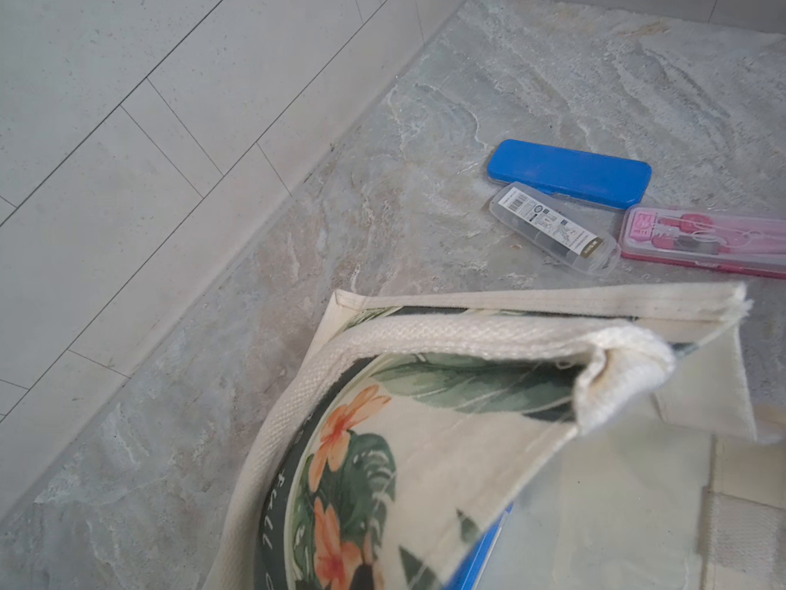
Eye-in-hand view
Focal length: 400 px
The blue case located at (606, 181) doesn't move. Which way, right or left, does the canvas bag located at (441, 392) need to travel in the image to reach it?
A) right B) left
A
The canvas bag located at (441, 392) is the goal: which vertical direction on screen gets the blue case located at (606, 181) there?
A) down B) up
A
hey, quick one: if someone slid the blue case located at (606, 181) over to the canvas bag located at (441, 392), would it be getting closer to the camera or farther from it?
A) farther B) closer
B
